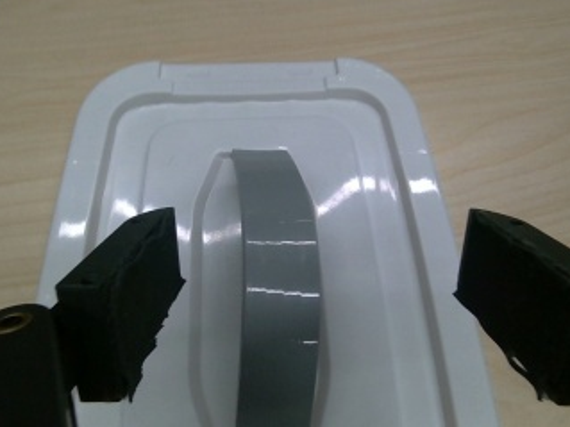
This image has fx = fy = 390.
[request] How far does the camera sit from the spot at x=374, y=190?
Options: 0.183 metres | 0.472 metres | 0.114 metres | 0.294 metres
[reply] 0.183 metres
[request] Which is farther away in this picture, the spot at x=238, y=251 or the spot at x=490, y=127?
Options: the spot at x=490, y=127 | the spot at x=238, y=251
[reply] the spot at x=490, y=127
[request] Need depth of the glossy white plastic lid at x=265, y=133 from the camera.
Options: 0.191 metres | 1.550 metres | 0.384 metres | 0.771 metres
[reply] 0.191 metres
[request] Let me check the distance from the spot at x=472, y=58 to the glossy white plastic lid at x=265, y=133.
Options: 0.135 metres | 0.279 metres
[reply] 0.135 metres
